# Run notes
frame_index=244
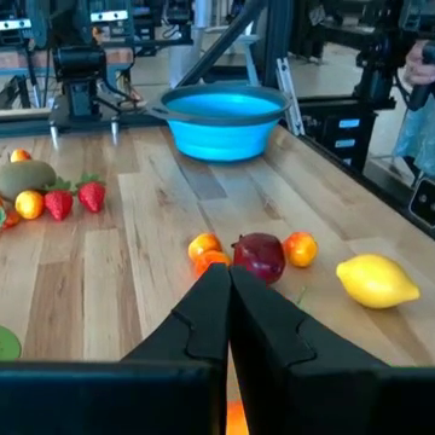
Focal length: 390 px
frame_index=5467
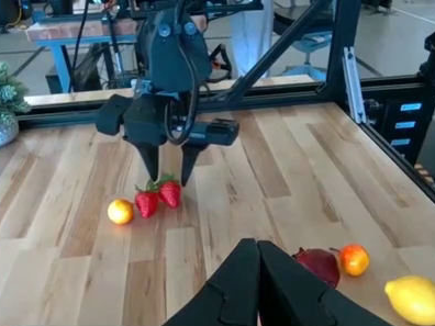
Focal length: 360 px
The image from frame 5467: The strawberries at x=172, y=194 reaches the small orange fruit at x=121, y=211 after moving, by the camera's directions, 6.2 centimeters to the left, 2.1 centimeters down and 2.6 centimeters back.
